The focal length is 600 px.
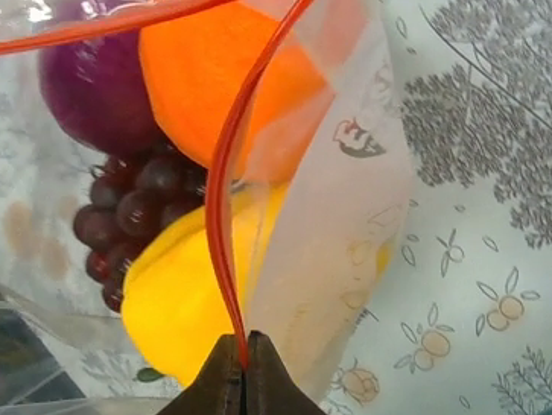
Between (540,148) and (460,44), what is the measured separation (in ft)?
0.176

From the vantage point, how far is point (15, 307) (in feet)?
1.397

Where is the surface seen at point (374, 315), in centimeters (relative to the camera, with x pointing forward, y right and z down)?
(28.0, 4.6, 5.1)

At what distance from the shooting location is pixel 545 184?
24.0 centimetres

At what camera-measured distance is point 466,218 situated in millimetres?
256

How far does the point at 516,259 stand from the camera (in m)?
0.247

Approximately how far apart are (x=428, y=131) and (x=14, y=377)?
34.0cm

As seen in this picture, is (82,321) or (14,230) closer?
(82,321)

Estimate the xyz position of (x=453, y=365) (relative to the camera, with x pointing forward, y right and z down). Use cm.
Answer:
(26.1, 7.9, 7.0)

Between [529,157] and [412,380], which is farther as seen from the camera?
[412,380]

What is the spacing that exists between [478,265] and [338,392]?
9.4 cm

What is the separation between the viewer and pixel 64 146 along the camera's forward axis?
1.264 feet

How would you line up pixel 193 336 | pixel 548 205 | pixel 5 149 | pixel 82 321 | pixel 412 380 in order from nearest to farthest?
pixel 193 336, pixel 548 205, pixel 412 380, pixel 82 321, pixel 5 149

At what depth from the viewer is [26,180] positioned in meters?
0.408

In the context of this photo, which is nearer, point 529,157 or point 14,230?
point 529,157

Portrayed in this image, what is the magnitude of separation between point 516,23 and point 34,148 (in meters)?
0.302

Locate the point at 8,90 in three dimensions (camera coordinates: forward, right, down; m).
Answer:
(0.412, -0.184, -0.080)

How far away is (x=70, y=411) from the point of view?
0.398 metres

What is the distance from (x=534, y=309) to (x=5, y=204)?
0.352 metres

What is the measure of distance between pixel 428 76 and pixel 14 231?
0.305m

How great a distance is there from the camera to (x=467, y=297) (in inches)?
10.12

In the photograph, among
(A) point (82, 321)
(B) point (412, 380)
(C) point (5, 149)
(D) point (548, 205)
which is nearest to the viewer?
(D) point (548, 205)

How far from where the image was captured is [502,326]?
250mm
